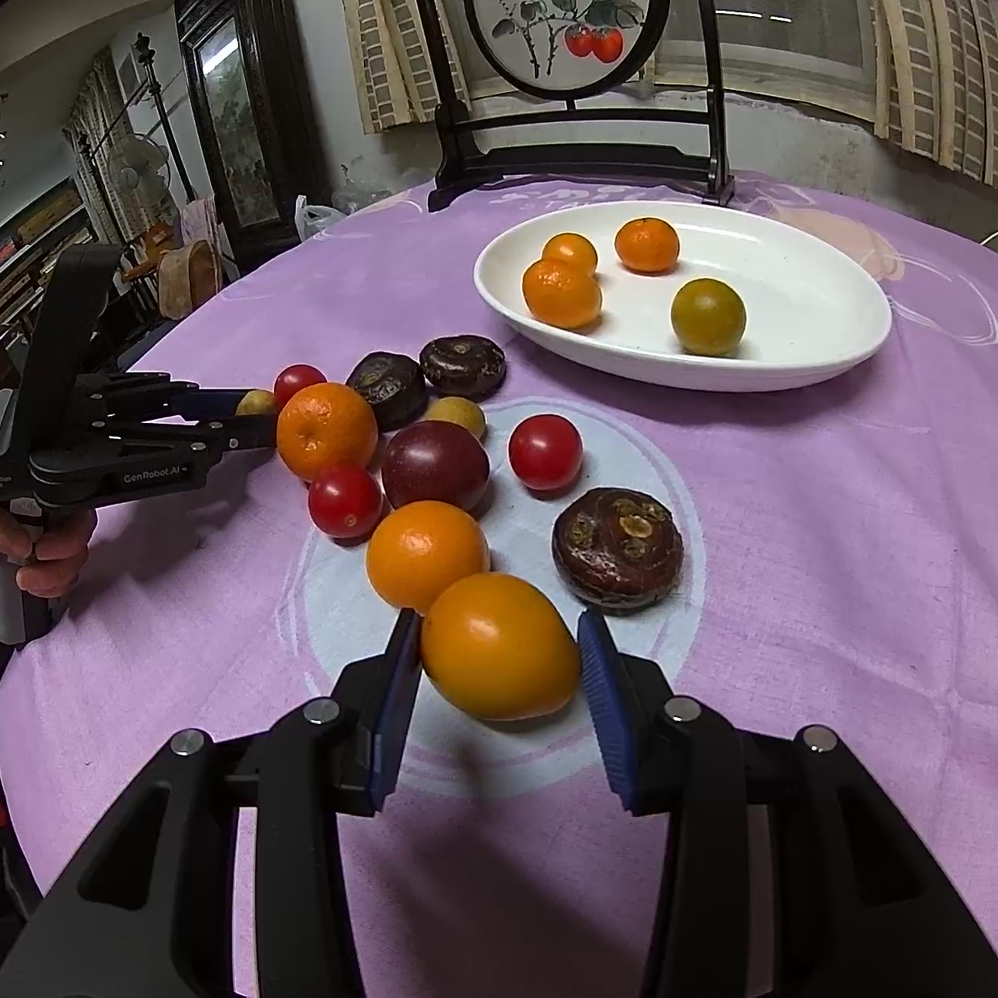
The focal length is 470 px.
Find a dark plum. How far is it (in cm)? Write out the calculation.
Pixel: (436, 465)
Endpoints: (380, 463), (490, 466)
Apparent size = sqrt((490 - 380)^2 + (466 - 463)^2) = 110 px
True size ≈ 4.0 cm
Depth = focal length * true size / apparent size = 470 * 4.0 / 110 = 17.1 cm
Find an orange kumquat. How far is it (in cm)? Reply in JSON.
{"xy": [500, 647], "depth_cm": 10.2}
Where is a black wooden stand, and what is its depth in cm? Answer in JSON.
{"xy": [580, 166], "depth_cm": 44.8}
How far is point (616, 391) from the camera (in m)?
0.21
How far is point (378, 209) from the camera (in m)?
0.52
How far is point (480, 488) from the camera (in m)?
0.17
